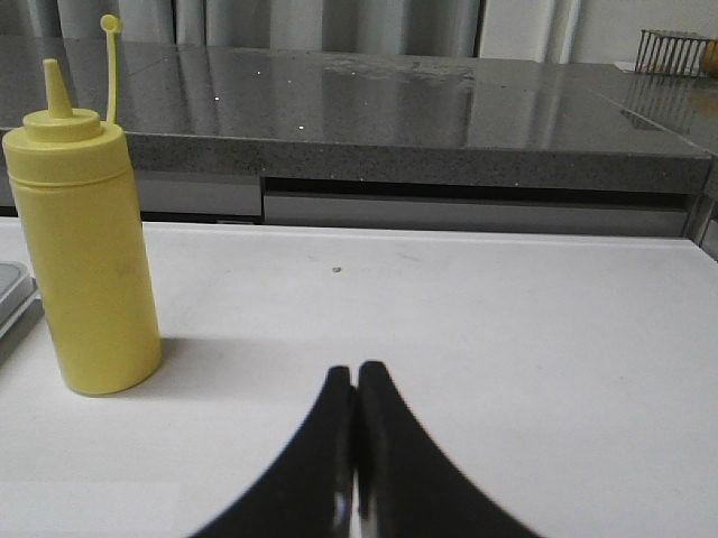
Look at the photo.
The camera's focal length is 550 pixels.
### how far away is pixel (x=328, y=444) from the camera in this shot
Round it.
Roughly 8 centimetres

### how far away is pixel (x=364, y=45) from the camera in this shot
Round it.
Roughly 113 centimetres

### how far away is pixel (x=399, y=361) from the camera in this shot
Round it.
Roughly 40 centimetres

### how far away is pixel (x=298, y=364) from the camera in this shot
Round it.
Roughly 39 centimetres

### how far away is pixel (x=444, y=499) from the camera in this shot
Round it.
Roughly 7 centimetres

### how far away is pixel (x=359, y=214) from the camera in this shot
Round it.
Roughly 60 centimetres

